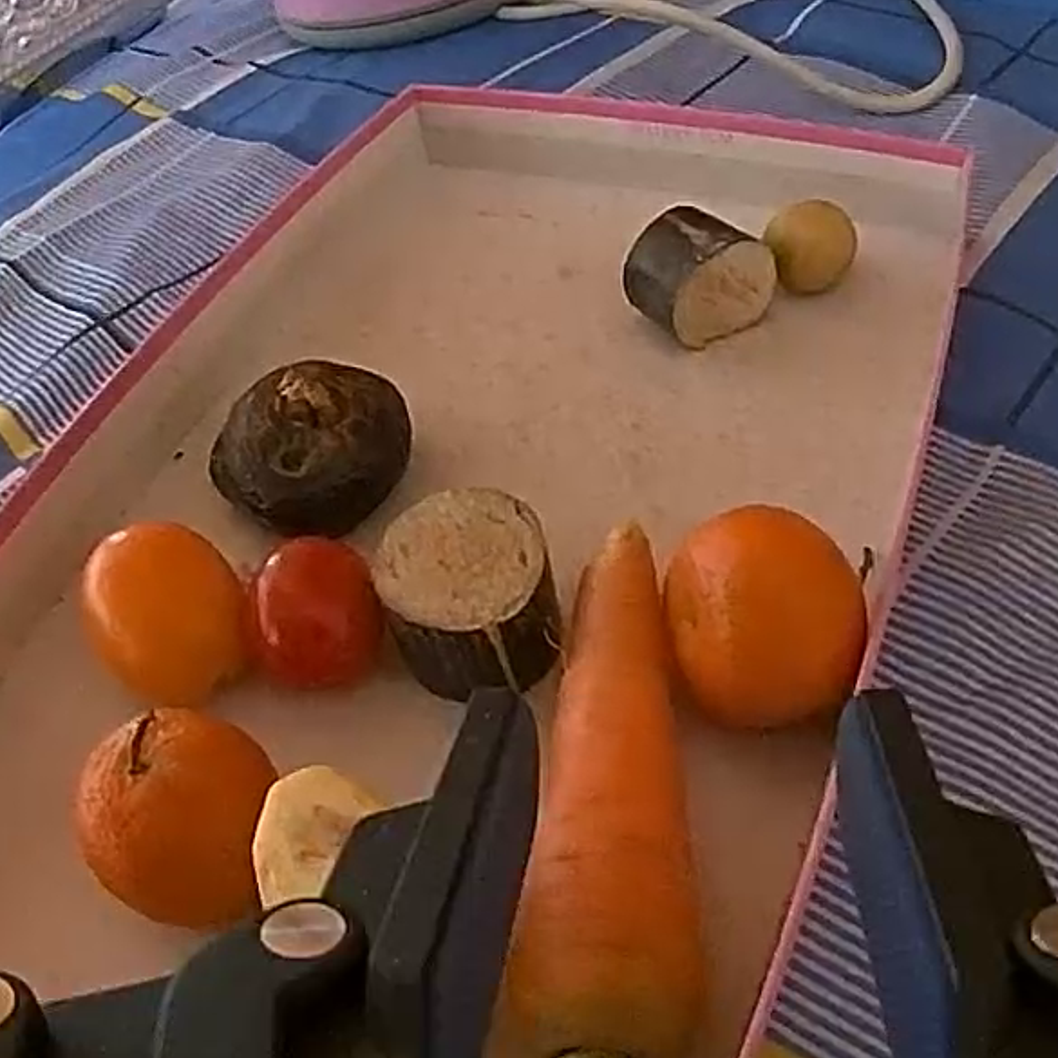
In the camera's frame, what displacement brings the cut brown-skinned chunk at <471, 592> to where the dark-skinned slice at <702, 279> is? Give left/right, up/down and forward/back.
1.7 in to the right; 2.7 in up; 2.9 in forward.
Which way should someone move the small red fruit at <317, 614> so it appears centred left-to-right in the photo, with the camera unchanged?
Right.
Hey, quick question: would the orange at <769, 619> be narrow enough for the gripper if the fingers open to 0.7 in? Return a boolean.
False
Determine whether the cut brown-skinned chunk is down or up from the carrot in the image.
Up.
the move from the dark-skinned slice at <702, 279> to the small yellowish ball at <814, 248> in camera left/right, up/down, forward/back?
1.2 in to the right; 0.4 in up; 0.8 in forward.
